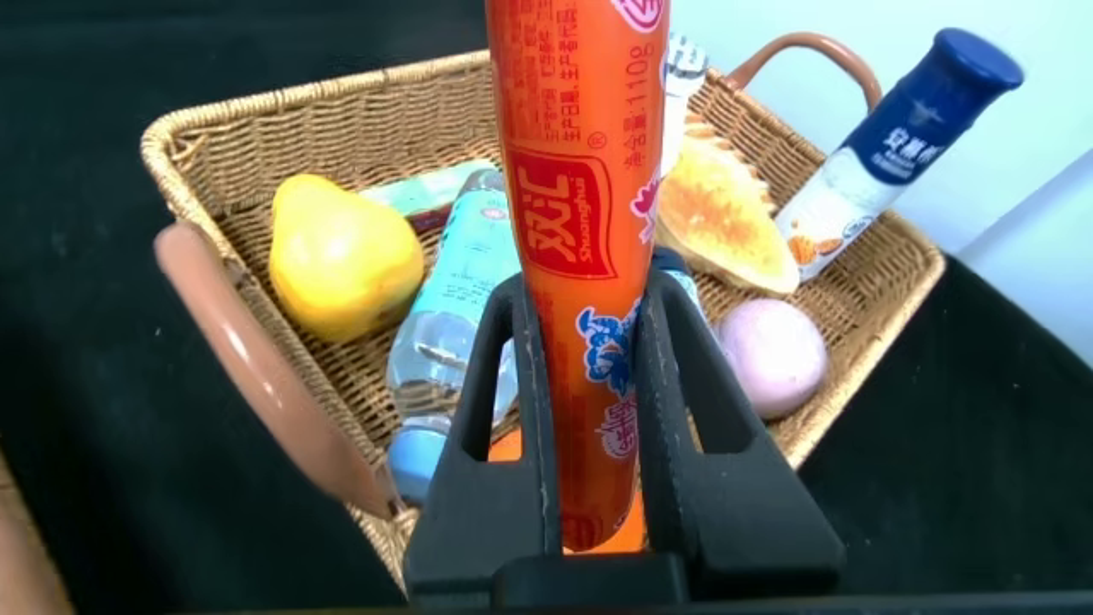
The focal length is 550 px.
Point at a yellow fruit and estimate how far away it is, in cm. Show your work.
Pixel: (342, 257)
Endpoints: (272, 236), (413, 299)
Size in the image = sqrt((413 - 272)^2 + (299 - 236)^2) = 154 px
Actual size ≈ 6.6 cm
Depth = focal length * actual size / size in the image = 550 * 6.6 / 154 = 23.6 cm
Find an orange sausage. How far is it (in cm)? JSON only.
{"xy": [572, 204], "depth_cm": 9.2}
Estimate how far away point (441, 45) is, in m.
0.460
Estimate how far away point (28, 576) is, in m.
0.109
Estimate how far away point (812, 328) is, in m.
0.307
